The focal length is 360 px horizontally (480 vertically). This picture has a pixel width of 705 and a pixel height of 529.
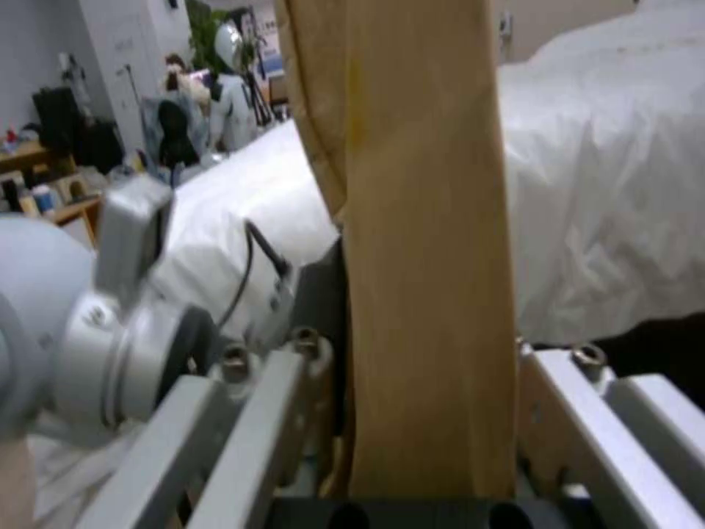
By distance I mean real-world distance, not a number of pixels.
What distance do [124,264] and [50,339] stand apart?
0.052 m

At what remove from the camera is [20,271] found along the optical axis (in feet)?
0.668

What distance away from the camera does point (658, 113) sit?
42.9 cm

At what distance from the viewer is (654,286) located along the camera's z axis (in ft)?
1.449

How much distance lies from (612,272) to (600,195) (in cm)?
7.6

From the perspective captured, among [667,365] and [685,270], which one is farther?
[667,365]

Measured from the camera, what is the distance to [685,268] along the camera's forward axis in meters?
0.431

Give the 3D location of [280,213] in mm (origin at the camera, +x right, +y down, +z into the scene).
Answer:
(-96, -49, 463)

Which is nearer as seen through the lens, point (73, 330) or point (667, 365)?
point (73, 330)

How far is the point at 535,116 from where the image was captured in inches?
18.79

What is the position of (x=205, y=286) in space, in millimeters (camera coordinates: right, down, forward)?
(-196, 22, 467)

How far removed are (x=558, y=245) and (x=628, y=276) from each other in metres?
0.093

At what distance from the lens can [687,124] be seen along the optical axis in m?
0.420

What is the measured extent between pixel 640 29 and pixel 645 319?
3.212 ft

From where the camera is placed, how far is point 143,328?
0.742 ft

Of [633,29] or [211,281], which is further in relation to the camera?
[633,29]

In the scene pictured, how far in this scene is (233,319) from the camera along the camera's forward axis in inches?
18.63

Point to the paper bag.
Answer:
(426, 256)
